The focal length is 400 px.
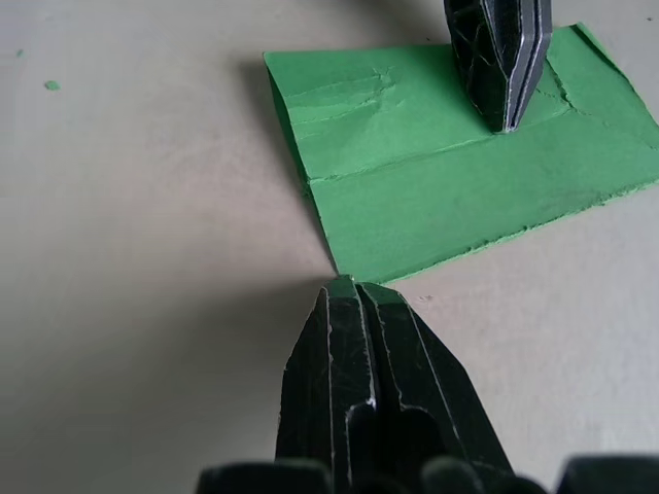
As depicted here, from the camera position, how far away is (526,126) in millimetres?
140

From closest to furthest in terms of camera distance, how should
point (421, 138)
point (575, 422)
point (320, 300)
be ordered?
point (320, 300) → point (575, 422) → point (421, 138)

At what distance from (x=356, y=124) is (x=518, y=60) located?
0.053 meters

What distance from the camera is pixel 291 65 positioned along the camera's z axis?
12.5 centimetres

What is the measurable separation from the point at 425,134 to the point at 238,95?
62mm

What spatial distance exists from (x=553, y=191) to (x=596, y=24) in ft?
0.322

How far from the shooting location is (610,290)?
0.398 feet

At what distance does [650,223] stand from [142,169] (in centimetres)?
16.5

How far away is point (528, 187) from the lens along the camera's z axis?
12.8 cm

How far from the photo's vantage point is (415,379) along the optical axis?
63mm

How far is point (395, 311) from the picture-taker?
7.6 centimetres

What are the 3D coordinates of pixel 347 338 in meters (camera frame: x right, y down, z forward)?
(0.003, 0.016, 0.069)

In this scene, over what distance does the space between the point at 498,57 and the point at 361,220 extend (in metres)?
0.067

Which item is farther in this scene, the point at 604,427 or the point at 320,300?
the point at 604,427

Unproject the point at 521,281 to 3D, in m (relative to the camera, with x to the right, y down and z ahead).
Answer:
(0.056, 0.011, 0.116)

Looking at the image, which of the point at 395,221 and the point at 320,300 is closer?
the point at 320,300

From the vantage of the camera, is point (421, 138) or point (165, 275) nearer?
point (165, 275)

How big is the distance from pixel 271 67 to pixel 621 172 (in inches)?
4.84

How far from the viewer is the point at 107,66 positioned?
127mm

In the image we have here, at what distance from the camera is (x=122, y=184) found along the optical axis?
0.367 ft

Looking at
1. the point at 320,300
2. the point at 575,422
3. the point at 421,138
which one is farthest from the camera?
the point at 421,138

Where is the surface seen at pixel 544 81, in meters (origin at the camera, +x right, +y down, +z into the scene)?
(0.081, -0.061, 0.150)

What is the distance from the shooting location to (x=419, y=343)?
0.230 feet
